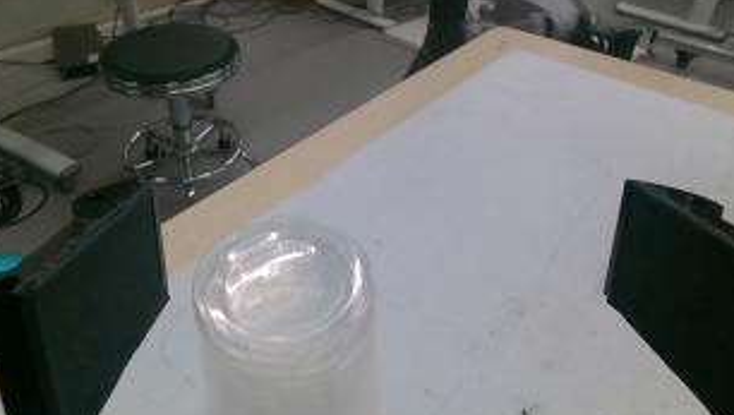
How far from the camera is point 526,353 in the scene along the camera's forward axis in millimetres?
346

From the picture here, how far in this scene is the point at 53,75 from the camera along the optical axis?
192.7cm

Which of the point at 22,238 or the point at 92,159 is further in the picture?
the point at 92,159

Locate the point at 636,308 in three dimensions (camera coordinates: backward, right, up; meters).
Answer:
(-0.096, 0.048, -0.018)

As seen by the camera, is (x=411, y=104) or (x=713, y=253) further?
(x=411, y=104)

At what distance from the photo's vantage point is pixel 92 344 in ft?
0.237

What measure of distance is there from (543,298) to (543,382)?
0.232 ft

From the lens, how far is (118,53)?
110.4 centimetres

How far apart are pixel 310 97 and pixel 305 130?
226mm

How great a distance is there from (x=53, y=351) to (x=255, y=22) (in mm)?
2526

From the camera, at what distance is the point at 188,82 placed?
3.532 ft

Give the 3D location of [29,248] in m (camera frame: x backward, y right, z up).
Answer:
(-1.253, -0.843, -0.102)

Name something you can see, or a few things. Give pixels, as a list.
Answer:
- cups (291, 353)

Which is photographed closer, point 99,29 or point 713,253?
point 713,253

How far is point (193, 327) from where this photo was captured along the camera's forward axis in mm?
342

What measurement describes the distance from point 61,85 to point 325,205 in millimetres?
1871

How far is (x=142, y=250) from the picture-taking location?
0.295 ft

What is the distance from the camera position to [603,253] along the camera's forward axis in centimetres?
42.4
